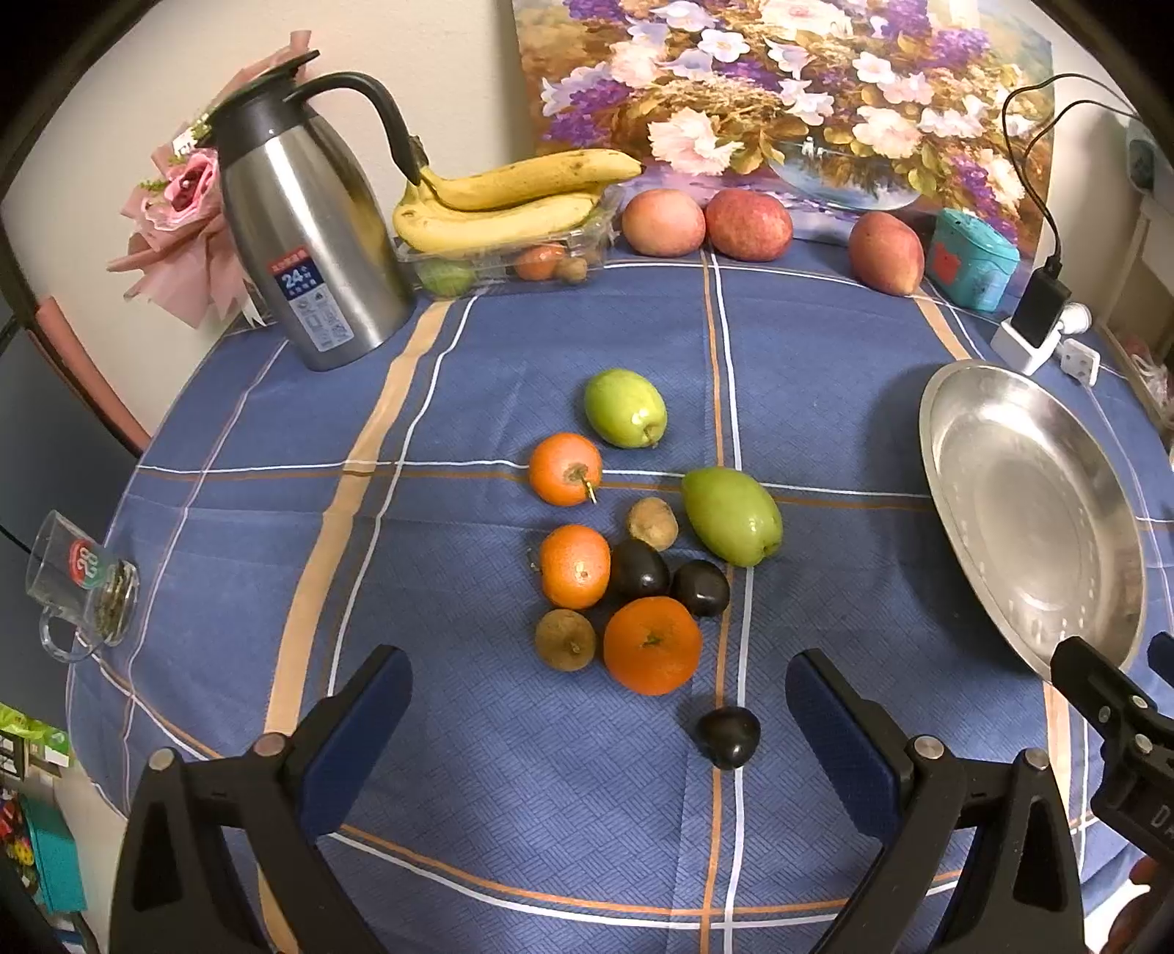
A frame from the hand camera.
Answer false or true: the brown fruit seen at (886, 256) is to the right of the orange seen at (654, 637). true
Going sideways from the left border of the picture to the brown fruit seen at (886, 256), would the path cross the kiwi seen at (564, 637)'s horizontal position? yes
If only a small saucer is free to put one down on, which would fit on it less easily, the kiwi or the brown fruit seen at (886, 256)? the brown fruit
Two boxes are each made to snugly fit one item, the brown fruit seen at (886, 256) or the kiwi. Which box is made for the brown fruit seen at (886, 256), the bigger box or the smaller box? the bigger box
Suppose a radar at the camera lens pinged once. Would the echo off the brown fruit seen at (886, 256) arrive after the echo off the kiwi? yes
If depth keying removed only the more distant of the brown fruit seen at (886, 256) and the orange seen at (654, 637), would the orange seen at (654, 637) stay in the picture? yes
